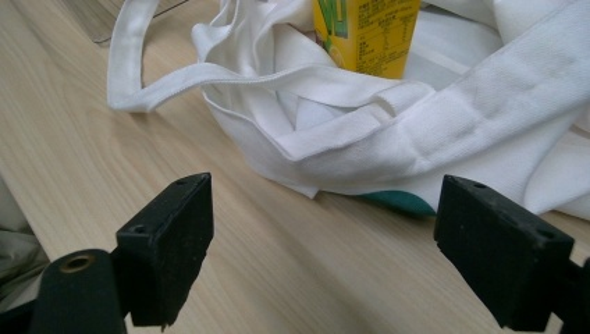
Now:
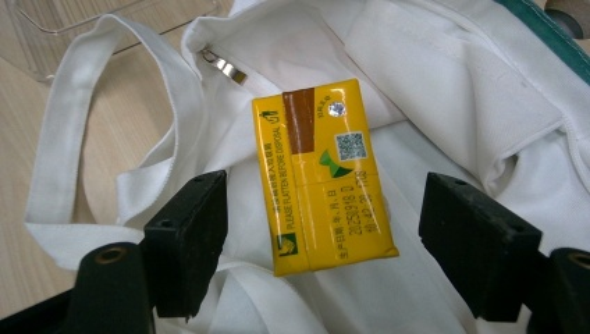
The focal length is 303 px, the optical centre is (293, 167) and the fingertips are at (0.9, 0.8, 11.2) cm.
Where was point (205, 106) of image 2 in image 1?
out of view
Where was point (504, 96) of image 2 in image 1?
out of view
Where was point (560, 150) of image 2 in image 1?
out of view
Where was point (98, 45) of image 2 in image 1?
[146, 0]
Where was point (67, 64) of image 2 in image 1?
[123, 15]
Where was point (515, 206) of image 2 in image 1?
out of view
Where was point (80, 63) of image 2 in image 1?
[133, 14]
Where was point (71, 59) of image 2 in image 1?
[126, 11]
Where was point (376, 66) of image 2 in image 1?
out of view
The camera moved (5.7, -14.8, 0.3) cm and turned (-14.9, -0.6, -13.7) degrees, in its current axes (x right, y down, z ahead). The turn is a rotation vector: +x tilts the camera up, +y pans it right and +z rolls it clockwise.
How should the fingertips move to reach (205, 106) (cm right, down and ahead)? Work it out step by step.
In image 1: out of view, so can't triangulate
Depth ≈ 17.8 cm
Right of the camera = (x - centre x) · depth / focal length = (205 - 293) · 17.8 / 303 = -5.2 cm
Down from the camera = (y - centre y) · depth / focal length = (106 - 167) · 17.8 / 303 = -3.6 cm
From the fingertips = (right, down, depth) - fingertips = (-5.2, -3.6, 17.8) - (0.9, 0.8, 11.2) = (-6.1, -4.4, 6.6) cm
Between the fingers? no
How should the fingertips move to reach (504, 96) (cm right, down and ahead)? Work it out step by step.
In image 1: out of view, so can't triangulate
Depth ≈ 16.6 cm
Right of the camera ≈ 11.7 cm
Down from the camera ≈ -4.0 cm
From the fingertips = (right, down, depth) - fingertips = (11.7, -4.0, 16.6) - (0.9, 0.8, 11.2) = (10.8, -4.8, 5.4) cm
Between the fingers? no
